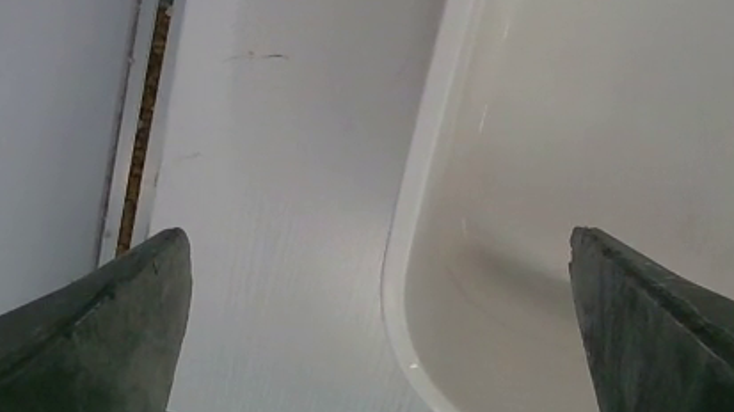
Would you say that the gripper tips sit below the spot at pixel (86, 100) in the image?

yes

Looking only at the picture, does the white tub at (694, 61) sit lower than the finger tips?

no

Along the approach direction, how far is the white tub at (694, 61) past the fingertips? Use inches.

about 6.1in

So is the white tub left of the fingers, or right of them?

right

